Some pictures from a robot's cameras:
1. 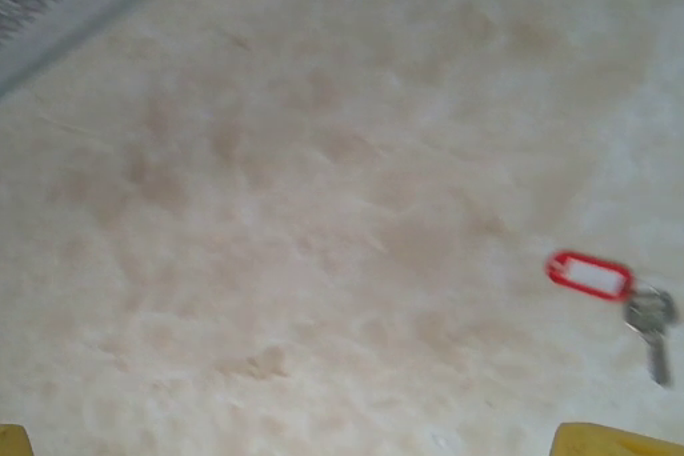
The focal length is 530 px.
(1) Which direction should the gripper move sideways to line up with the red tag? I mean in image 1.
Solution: Right.
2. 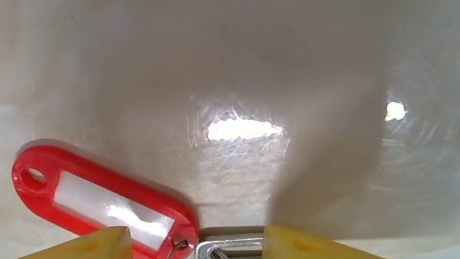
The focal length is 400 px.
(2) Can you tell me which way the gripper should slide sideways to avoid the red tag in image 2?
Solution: Right.
